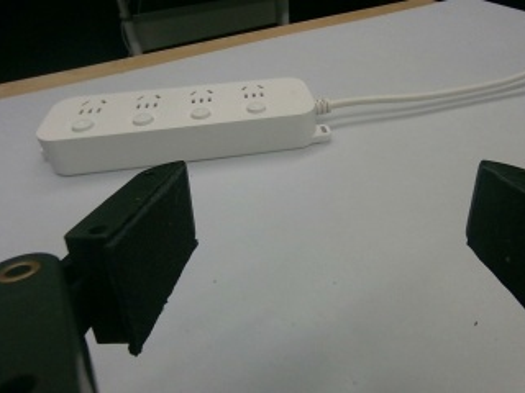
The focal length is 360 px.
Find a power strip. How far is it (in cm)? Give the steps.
Position in the image: (151, 126)
Opposite edges: (39, 140), (314, 108)
Size in the image = sqrt((314 - 39)^2 + (140 - 108)^2) = 277 px
Physical size: about 19.5 cm
Distance = focal length * physical size / size in the image = 360 * 19.5 / 277 = 25.3 cm
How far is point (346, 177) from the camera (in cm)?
26.0
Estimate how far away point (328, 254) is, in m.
0.207
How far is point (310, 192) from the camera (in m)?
0.248
